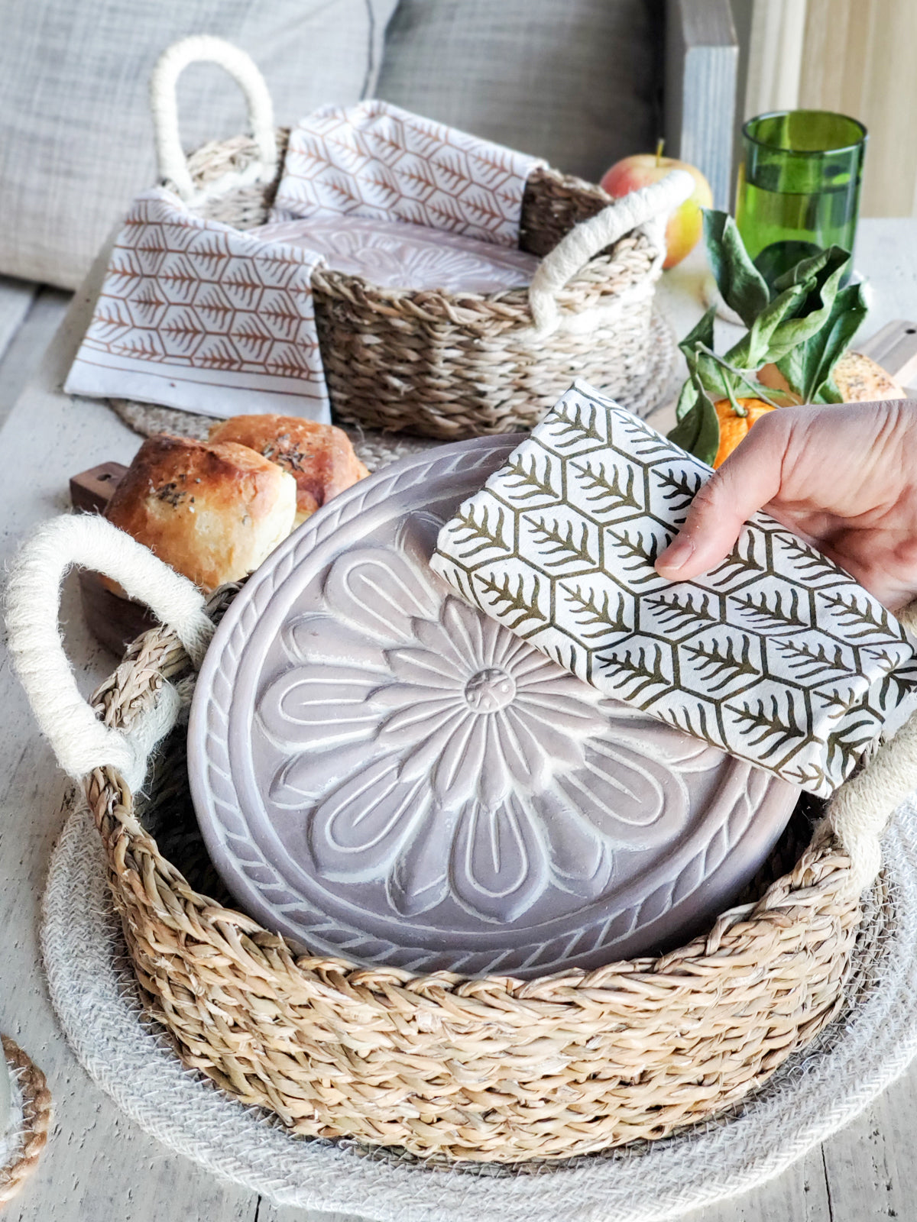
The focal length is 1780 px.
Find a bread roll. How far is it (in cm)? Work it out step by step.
Pixel: (205, 507)
Edges: (118, 488), (291, 525)
Apparent size = √((291 - 118)² + (525 - 488)²) = 177 px
Actual size ≈ 8.0 cm
Depth = focal length × actual size / apparent size = 1780 × 8.0 / 177 = 80.5 cm
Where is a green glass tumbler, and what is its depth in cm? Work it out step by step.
Pixel: (798, 186)
Edges: (769, 284), (821, 110)
Apparent size = √((821 - 769)² + (284 - 110)²) = 182 px
Actual size ≈ 10.2 cm
Depth = focal length × actual size / apparent size = 1780 × 10.2 / 182 = 99.8 cm
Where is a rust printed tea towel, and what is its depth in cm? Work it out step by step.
Pixel: (260, 285)
Edges: (69, 391), (487, 142)
Apparent size = √((487 - 69)² + (391 - 142)²) = 487 px
Actual size ≈ 27.6 cm
Depth = focal length × actual size / apparent size = 1780 × 27.6 / 487 = 100.9 cm
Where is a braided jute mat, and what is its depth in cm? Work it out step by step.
Pixel: (405, 441)
Edges: (136, 431), (669, 378)
Apparent size = √((669 - 136)² + (431 - 378)²) = 536 px
Actual size ≈ 29.8 cm
Depth = focal length × actual size / apparent size = 1780 × 29.8 / 536 = 99.0 cm
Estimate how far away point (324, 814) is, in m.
0.671
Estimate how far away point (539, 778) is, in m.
0.673
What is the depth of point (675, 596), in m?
0.674
